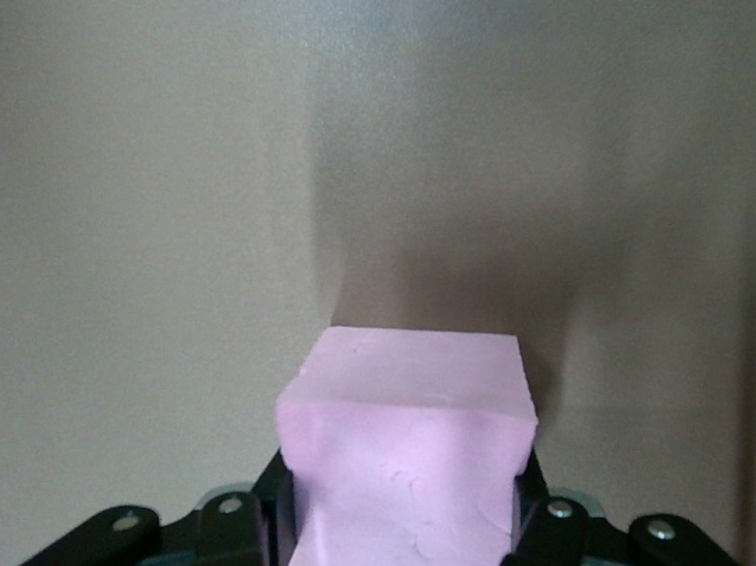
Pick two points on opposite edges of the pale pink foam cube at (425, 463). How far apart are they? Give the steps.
True size ≈ 5.9 cm
Opposite edges: (284, 463), (526, 463)
Size in pixels = 526 − 284 = 242 px
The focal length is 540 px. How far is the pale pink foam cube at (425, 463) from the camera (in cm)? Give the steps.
Depth = focal length × true size / size in pixels = 540 × 5.9 / 242 = 13.2 cm
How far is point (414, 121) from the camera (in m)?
0.166
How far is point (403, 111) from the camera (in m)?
0.165
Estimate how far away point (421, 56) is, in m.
0.162
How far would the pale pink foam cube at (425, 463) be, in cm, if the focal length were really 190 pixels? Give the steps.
Depth = focal length × true size / size in pixels = 190 × 5.9 / 242 = 4.6 cm
